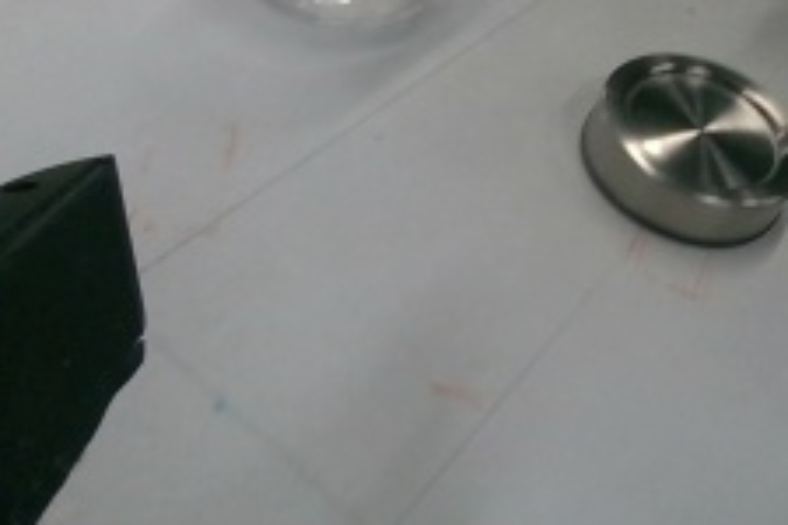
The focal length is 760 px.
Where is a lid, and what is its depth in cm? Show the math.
Location: (698, 148)
Endpoints: (598, 93), (785, 204)
Span in the image = √((785 - 598)² + (204 - 93)²) = 217 px
Real span ≈ 6.9 cm
Distance from the camera = focal length × real span / span in the image = 760 × 6.9 / 217 = 24.2 cm
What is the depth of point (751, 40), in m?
0.325
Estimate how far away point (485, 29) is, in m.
0.291
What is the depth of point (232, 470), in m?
0.170
